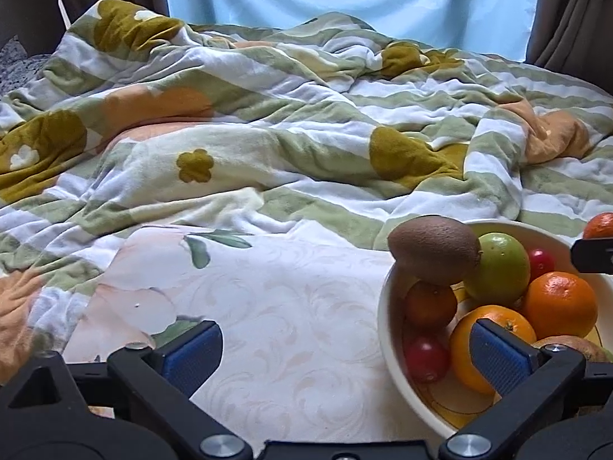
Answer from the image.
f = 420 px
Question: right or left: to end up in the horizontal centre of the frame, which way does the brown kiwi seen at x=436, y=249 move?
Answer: left

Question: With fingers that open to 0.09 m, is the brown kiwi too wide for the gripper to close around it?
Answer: no

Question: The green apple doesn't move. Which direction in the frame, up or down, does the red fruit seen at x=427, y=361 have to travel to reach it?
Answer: up

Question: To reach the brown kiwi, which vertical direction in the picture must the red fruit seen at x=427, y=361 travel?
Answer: up

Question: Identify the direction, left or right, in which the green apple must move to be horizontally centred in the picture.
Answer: left

